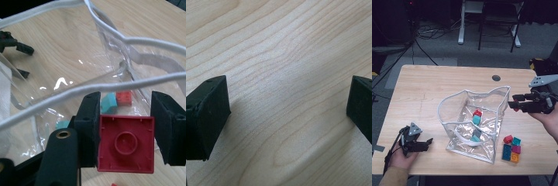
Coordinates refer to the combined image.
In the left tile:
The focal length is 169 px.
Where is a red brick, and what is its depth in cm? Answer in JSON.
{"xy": [125, 144], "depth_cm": 8.8}
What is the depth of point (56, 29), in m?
0.488
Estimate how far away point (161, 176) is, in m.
0.287
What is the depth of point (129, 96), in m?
0.343
